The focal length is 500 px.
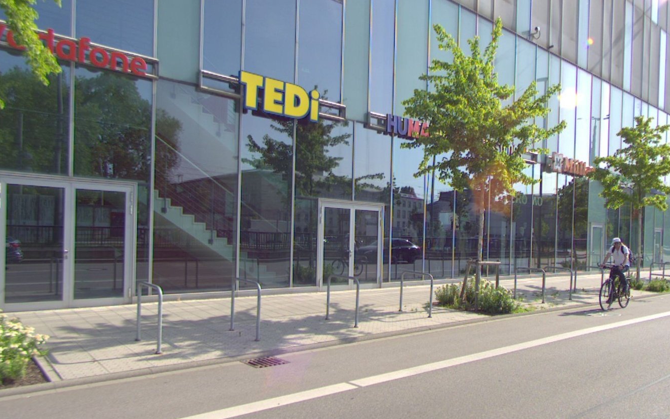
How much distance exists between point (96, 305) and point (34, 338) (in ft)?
9.67

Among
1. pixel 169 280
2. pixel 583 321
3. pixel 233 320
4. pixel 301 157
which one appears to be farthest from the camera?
pixel 301 157

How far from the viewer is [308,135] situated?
16.5 m

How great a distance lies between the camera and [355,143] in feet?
46.1

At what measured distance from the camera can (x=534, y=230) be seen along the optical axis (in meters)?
19.8

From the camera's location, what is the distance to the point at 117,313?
913cm

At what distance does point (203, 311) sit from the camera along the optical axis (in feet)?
31.2

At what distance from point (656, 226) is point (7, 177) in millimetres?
30857

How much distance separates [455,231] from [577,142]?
9.36m

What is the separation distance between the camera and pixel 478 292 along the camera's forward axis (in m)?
11.2

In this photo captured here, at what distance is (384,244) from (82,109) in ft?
27.5

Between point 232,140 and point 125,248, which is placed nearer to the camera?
point 125,248

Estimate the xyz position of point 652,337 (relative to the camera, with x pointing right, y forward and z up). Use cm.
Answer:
(527, 800, -203)

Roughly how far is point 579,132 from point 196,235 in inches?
710

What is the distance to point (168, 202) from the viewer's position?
11.4 meters

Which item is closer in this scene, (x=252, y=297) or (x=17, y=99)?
(x=17, y=99)

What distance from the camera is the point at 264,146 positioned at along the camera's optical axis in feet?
55.2

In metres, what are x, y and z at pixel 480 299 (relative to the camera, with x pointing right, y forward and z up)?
(3.36, 11.32, -1.98)

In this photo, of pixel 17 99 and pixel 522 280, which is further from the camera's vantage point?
pixel 522 280

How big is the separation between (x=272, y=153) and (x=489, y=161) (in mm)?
8274

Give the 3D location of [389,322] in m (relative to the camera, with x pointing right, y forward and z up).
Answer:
(1.02, 9.15, -2.01)

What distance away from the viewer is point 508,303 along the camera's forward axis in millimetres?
11077

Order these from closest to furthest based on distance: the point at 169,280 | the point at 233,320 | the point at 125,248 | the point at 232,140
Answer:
the point at 233,320 → the point at 125,248 → the point at 232,140 → the point at 169,280
